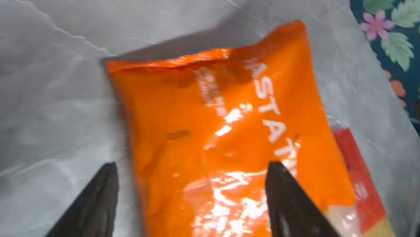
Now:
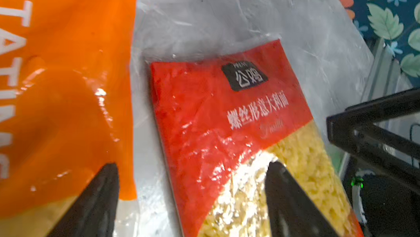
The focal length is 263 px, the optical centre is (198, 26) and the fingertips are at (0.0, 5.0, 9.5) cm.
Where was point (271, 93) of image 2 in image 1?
[355, 183]
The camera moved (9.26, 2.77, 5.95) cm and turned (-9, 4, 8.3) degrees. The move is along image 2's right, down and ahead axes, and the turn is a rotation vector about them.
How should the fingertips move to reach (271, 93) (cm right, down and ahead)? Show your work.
Match in image 1: (355, 183)
Lens distortion: small
Corrected for the turn = (355, 183) rotated by (9, -4, -8.3) degrees = (337, 107)
Parallax in x = 337 - 271 = 66 px
Pixels from centre = 337 - 198 = 139 px
Depth = (focal length * move right - pixels from centre * move ahead) / parallax = (263 * 9.26 - 139 * 5.95) / 66 = (2435.38 - 827.05) / 66 = 1608.33 / 66 = 24.4 cm
Right of the camera: about 6.8 cm
Down from the camera: about 5.9 cm
Offset = (right, down, depth) - fingertips = (6.8, 5.9, 24.4) - (0.0, 5.0, 9.5) = (6.8, 0.9, 14.9) cm
Between the fingers? no
